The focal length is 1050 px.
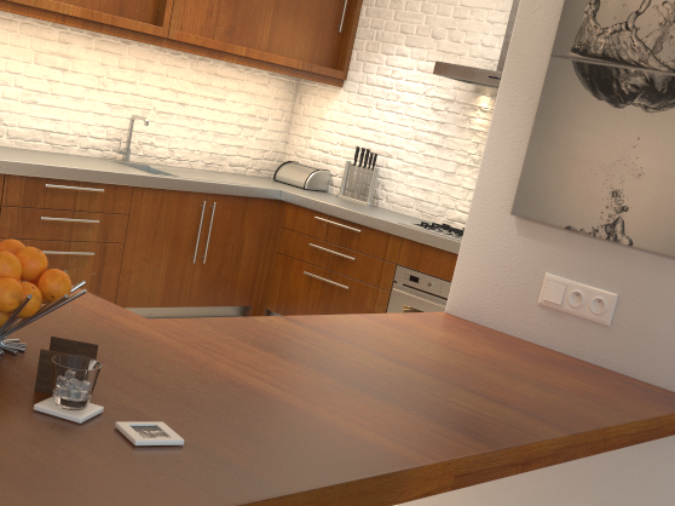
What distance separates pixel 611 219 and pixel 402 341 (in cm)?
80

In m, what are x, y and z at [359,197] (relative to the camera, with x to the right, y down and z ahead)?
(0.15, -0.37, 7.44)

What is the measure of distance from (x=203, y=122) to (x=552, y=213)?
14.0ft

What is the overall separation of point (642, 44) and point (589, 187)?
17.8 inches

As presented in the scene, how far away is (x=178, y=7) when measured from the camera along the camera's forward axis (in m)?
6.40

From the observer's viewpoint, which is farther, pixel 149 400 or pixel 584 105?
pixel 584 105

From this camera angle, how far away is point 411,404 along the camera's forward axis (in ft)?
8.06

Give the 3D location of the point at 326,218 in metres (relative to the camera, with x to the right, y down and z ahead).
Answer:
(-0.08, -0.22, 6.97)

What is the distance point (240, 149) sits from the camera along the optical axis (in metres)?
7.69

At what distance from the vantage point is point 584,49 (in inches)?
136

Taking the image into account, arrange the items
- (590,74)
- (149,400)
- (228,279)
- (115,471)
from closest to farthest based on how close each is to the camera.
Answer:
(115,471), (149,400), (590,74), (228,279)

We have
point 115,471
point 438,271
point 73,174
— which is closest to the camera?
point 115,471

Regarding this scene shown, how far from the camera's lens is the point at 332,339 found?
9.73 feet

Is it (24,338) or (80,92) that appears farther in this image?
(80,92)

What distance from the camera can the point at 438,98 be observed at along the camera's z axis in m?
7.17

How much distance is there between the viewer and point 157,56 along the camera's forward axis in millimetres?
6944

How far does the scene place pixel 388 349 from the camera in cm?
300

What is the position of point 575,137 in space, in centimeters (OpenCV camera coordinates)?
(76, -36, 347)

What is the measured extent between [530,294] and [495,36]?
366cm

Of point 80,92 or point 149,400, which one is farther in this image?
point 80,92

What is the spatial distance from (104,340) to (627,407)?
4.71 ft

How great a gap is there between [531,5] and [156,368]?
1.99 m

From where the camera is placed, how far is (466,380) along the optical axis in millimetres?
2813
